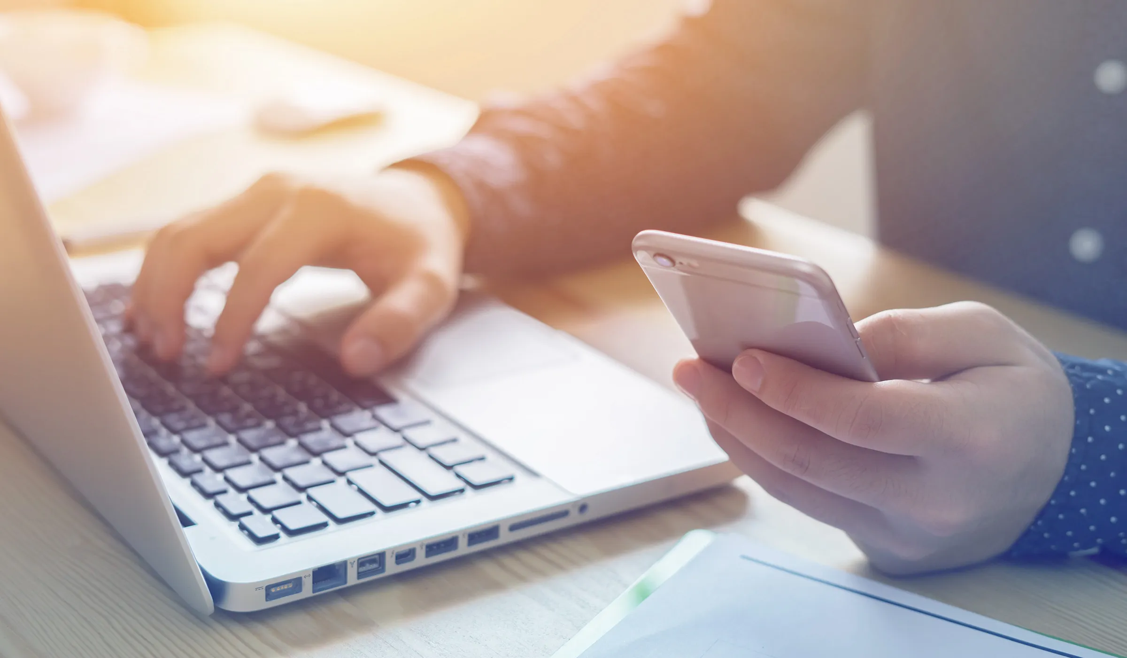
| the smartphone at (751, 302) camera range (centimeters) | 53.2 |
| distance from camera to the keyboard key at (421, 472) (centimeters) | 62.1 |
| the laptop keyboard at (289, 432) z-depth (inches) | 25.7 |
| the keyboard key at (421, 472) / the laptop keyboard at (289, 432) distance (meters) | 0.067 |
